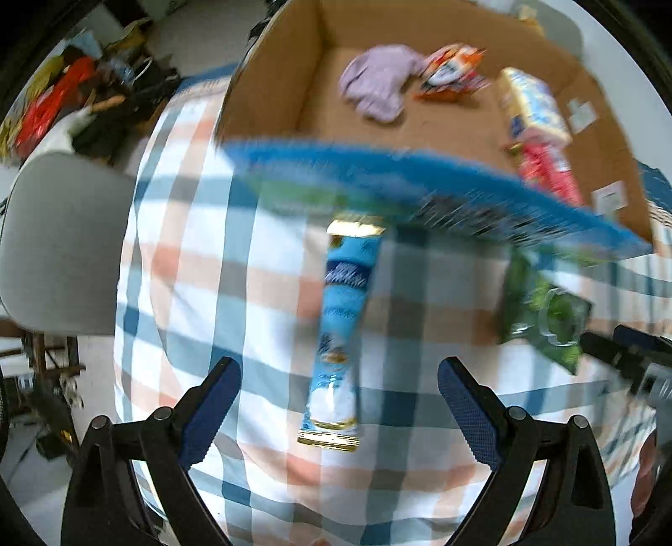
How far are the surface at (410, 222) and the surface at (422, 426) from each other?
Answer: 6.7 inches
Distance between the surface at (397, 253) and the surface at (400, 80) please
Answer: 7.4 inches
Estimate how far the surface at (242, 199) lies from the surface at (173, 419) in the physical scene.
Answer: 7.7 inches
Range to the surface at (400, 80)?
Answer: 7.9 inches
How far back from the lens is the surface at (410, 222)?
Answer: 7.6 inches
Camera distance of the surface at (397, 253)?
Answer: 8.0 inches
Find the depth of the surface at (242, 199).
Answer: 8.4 inches
